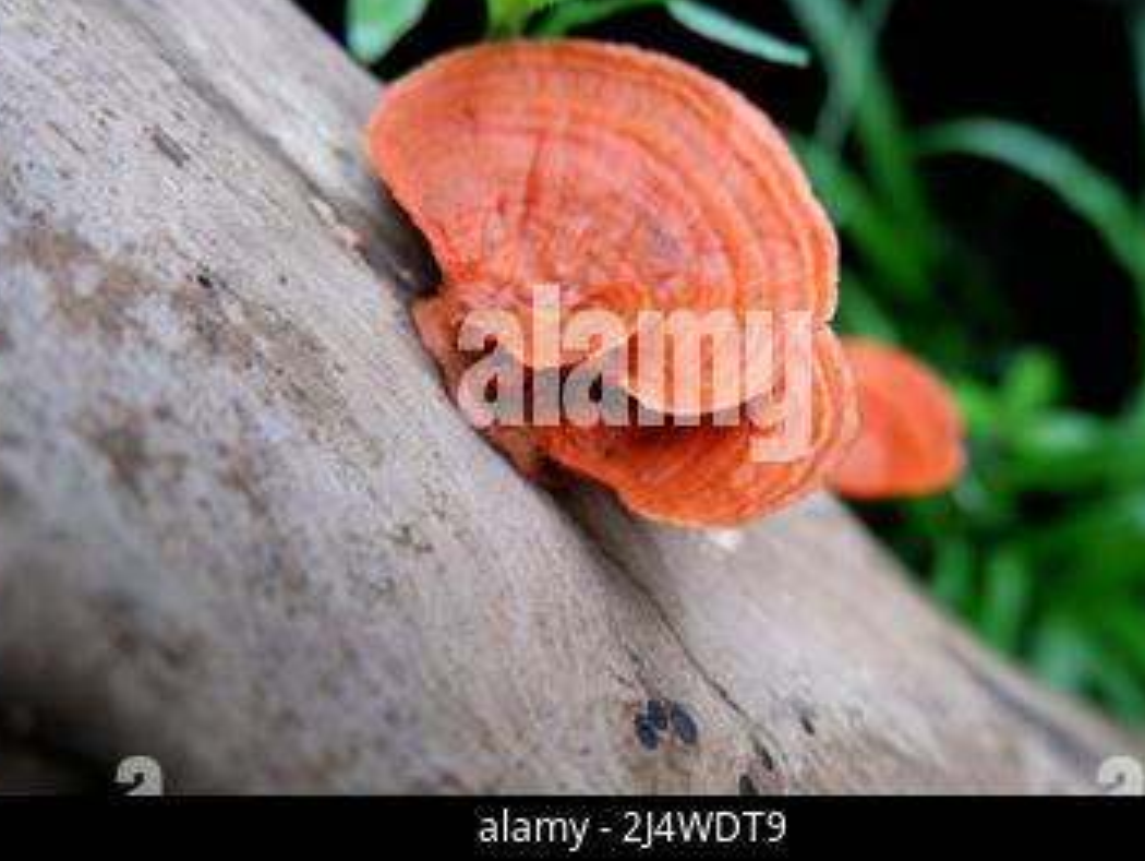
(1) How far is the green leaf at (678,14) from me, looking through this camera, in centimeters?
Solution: ~23.5cm.
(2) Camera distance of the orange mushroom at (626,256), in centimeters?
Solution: ~20.4cm.
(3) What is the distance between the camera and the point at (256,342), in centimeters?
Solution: ~18.7cm.
